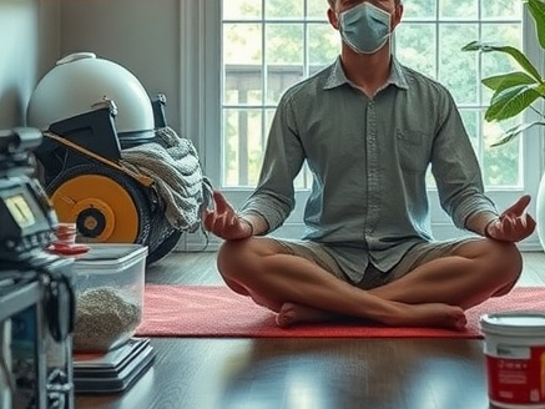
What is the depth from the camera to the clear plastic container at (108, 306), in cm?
226.8
